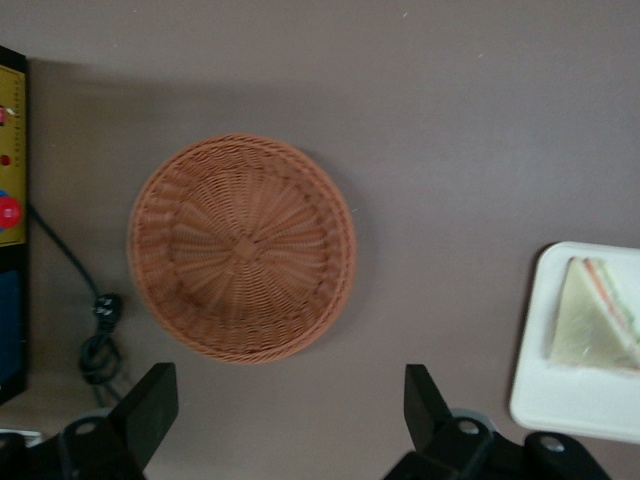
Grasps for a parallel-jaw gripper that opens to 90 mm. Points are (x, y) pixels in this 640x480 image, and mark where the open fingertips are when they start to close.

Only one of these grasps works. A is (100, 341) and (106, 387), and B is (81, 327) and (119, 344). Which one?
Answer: B

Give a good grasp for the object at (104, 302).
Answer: [[81, 338], [116, 343]]

